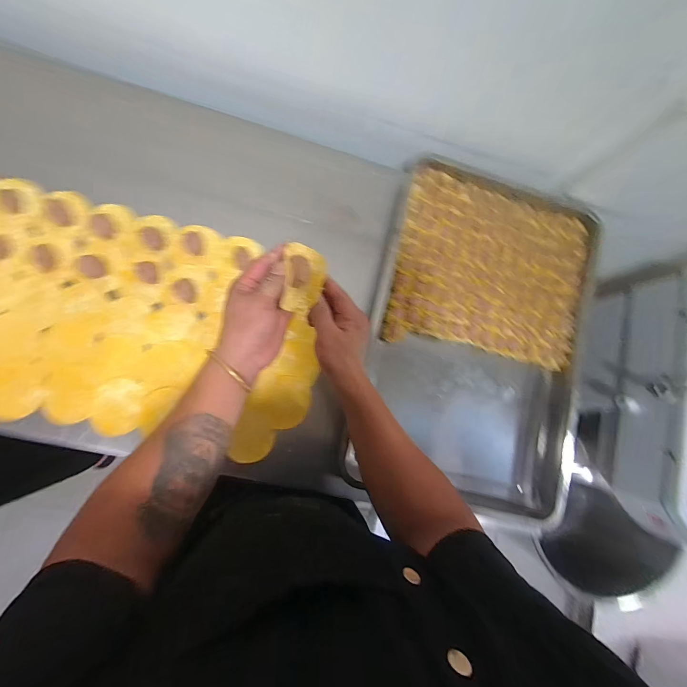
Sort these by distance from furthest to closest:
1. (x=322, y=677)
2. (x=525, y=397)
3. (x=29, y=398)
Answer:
(x=525, y=397), (x=29, y=398), (x=322, y=677)

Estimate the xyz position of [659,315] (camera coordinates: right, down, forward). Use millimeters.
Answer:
(629, -55, 654)

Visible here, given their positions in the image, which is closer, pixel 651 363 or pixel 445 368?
pixel 445 368

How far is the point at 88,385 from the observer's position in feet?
1.675

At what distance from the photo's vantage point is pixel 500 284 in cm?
60.5

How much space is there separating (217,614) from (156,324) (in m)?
0.413

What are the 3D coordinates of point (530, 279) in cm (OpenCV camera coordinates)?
(34.4, -11.8, 60.7)

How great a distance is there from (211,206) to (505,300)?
0.676 m

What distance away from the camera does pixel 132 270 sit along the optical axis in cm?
53.5

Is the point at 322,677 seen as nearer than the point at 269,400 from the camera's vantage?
Yes

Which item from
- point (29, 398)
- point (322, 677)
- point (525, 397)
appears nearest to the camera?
point (322, 677)

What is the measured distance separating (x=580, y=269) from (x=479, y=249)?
0.661 ft

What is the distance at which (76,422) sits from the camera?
0.498 meters

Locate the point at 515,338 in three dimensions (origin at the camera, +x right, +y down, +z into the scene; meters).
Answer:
(0.312, -0.010, 0.598)

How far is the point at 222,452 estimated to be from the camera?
36.5cm

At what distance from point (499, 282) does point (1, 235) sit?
82.5 cm

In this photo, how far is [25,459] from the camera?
78.0cm

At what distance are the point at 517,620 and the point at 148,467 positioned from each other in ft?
1.236

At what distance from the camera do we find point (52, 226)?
52.8 cm

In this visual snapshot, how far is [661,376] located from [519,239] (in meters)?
0.378

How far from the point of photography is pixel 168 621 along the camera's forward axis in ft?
1.235

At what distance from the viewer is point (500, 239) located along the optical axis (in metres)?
0.614

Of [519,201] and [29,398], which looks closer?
[29,398]
